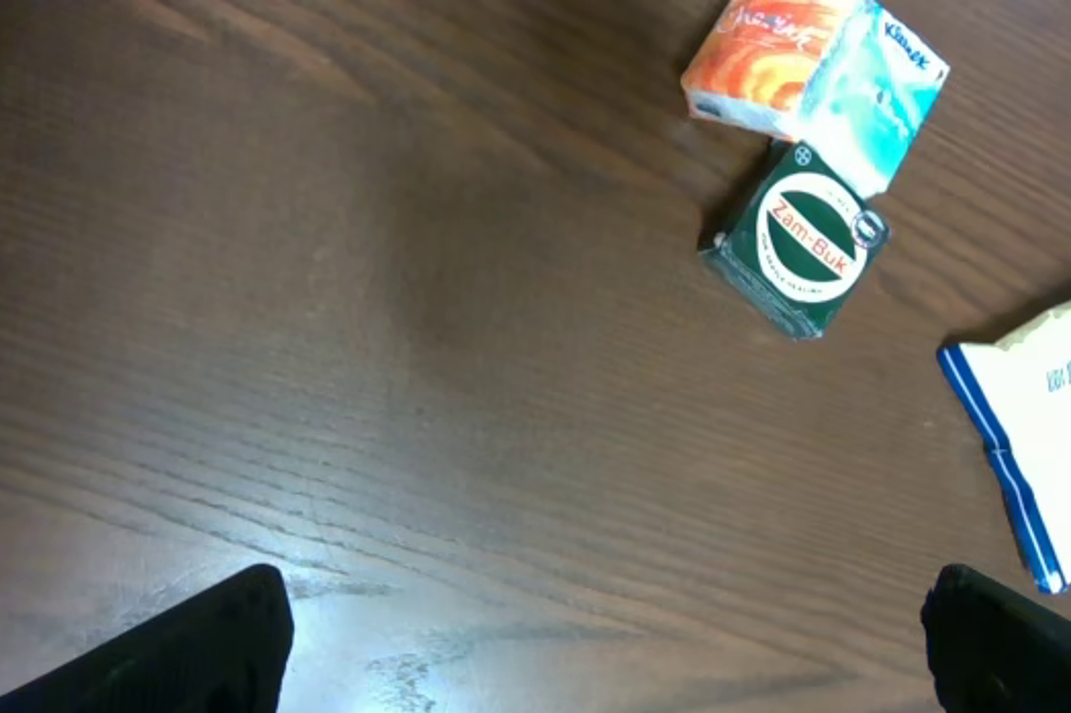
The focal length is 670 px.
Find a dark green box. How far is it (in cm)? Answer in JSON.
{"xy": [798, 246], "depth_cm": 28.5}
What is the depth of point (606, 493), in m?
0.288
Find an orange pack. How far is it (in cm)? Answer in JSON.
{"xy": [767, 43], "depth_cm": 26.2}
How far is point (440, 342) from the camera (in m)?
0.269
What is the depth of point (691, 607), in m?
0.300
